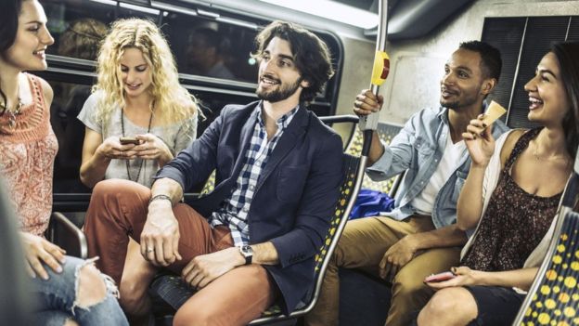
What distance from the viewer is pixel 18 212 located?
6.65 ft

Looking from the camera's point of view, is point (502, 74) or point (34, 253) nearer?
point (34, 253)

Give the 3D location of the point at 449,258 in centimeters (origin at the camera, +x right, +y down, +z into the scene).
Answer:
(83, 49, 278)

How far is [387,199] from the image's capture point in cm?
354

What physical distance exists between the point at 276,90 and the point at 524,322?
1430mm

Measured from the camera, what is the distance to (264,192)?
2355 millimetres

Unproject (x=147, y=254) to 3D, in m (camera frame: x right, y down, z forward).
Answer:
(-0.56, 0.36, 2.10)

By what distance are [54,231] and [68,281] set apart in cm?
54

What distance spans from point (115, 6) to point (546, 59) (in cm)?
254

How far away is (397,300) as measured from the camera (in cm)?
265

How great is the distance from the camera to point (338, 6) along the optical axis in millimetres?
4074

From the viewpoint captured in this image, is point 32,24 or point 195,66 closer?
point 32,24

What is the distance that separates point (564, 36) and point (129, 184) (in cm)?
298

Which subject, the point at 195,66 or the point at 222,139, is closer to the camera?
the point at 222,139

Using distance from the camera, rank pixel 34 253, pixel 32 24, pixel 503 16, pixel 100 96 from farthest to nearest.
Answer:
pixel 503 16
pixel 100 96
pixel 32 24
pixel 34 253

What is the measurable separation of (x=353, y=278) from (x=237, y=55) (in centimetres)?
201

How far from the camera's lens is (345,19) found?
4.32m

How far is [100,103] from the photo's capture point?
2.92 m

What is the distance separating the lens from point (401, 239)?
9.80 ft

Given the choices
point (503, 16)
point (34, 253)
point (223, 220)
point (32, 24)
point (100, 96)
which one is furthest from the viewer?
point (503, 16)

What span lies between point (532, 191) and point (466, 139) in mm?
364

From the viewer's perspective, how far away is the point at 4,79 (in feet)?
6.75

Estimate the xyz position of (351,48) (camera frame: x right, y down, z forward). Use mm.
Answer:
(538, -994, 4680)
